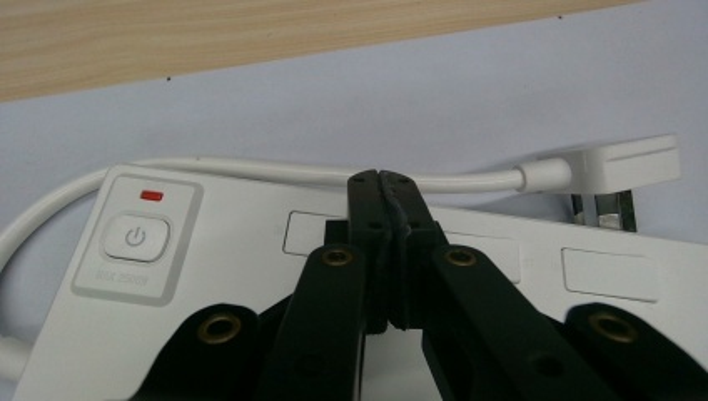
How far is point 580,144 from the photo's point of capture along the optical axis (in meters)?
0.16

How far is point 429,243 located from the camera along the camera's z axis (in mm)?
80

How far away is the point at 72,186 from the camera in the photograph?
133 millimetres

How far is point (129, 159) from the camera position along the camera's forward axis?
0.14 metres

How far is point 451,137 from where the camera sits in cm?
15.9

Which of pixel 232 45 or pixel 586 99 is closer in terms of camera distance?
pixel 586 99

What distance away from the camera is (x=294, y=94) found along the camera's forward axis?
16.2cm

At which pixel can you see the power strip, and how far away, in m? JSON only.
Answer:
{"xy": [538, 273], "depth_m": 0.112}

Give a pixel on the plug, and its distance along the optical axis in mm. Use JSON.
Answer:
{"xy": [622, 162], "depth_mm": 119}

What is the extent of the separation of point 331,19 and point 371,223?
0.543 ft

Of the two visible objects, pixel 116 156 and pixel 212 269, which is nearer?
pixel 212 269

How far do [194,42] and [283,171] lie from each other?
0.374ft

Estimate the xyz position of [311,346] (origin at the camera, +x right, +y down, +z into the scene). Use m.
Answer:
(-0.006, 0.021, 0.053)

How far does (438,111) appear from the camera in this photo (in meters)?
0.16

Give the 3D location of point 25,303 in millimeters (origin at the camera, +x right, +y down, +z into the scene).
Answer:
(-112, 35, 122)

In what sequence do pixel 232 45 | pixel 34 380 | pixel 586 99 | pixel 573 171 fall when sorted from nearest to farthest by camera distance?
pixel 34 380 → pixel 573 171 → pixel 586 99 → pixel 232 45

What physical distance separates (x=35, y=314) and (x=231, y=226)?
0.08 meters

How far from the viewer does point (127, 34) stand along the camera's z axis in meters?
0.19

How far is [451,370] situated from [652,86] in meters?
0.19
